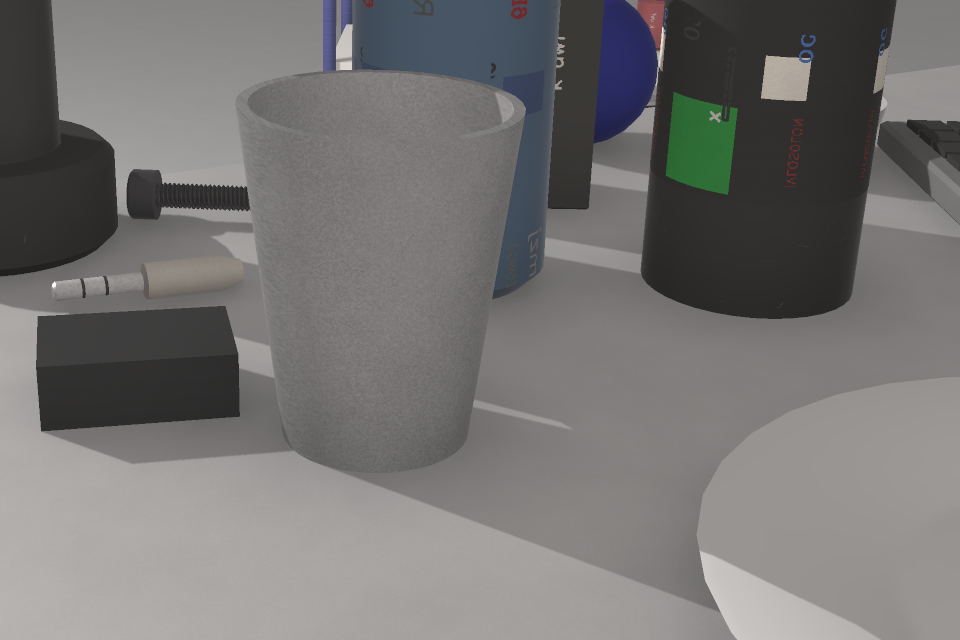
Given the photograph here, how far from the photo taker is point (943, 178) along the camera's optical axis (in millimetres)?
623

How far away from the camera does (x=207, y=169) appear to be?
24.89 inches

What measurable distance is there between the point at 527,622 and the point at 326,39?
2018mm

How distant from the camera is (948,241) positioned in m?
0.59

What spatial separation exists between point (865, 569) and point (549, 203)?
284 mm

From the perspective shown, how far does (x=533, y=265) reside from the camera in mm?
511

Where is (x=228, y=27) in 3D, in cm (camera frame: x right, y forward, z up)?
(-75.6, 446.3, 88.0)

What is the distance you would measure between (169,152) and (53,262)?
9.173ft

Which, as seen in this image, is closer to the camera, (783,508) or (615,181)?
(783,508)

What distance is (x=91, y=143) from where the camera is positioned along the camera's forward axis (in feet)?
1.76

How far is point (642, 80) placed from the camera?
0.66 m

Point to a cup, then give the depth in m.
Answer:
(377, 254), 0.360 m

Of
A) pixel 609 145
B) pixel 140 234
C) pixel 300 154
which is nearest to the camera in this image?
pixel 300 154

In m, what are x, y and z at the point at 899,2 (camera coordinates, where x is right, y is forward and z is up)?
(1.517, 5.366, 1.148)

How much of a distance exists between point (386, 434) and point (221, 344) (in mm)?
62

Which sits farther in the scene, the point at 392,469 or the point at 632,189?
the point at 632,189

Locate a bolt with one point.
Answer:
[159, 196]

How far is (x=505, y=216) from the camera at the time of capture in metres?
0.38

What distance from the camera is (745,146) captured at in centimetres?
48.2
